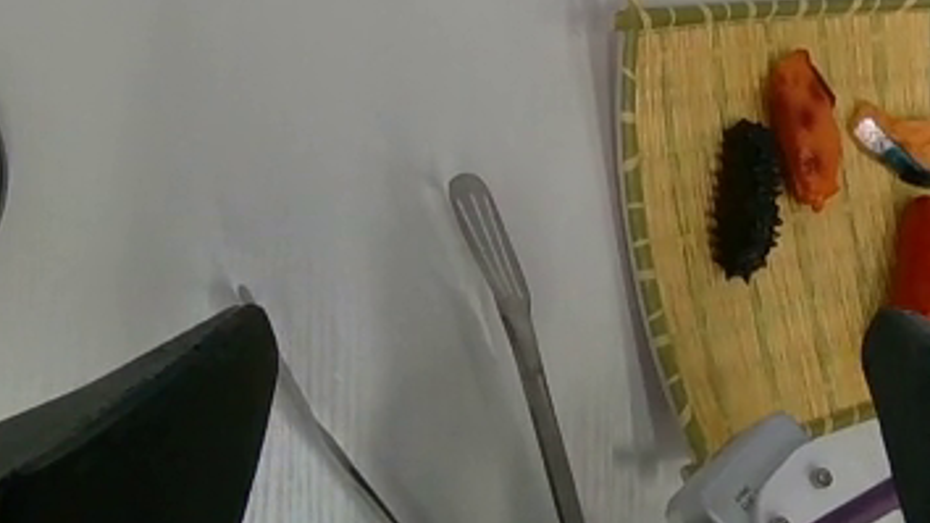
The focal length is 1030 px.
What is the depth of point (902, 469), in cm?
13.7
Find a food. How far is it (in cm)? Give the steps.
Pixel: (799, 95)
Endpoints: (788, 52), (825, 200)
Apparent size = sqrt((825 - 788)^2 + (200 - 52)^2) = 153 px
Physical size ≈ 7.3 cm
Distance = focal length * physical size / apparent size = 1030 * 7.3 / 153 = 49.1 cm
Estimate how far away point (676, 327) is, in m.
0.456
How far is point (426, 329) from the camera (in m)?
0.409
